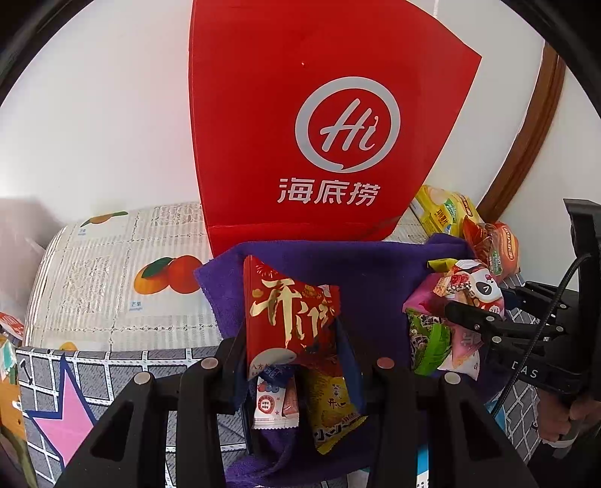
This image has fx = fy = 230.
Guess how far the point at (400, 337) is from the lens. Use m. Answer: I'd estimate 0.214 meters.
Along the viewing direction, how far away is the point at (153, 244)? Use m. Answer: Looks like 0.240 meters.
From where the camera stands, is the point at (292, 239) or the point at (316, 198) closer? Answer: The point at (316, 198), by the look of it.
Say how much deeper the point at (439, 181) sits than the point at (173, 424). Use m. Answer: 0.264 meters farther.
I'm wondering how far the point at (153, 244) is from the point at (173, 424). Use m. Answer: approx 0.201 meters
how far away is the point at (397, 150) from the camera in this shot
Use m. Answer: Close to 0.168 meters.
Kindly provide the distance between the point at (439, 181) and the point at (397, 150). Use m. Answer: Around 0.312 meters, point to point.
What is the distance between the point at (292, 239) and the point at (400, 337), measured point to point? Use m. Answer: Best guess: 0.154 meters.
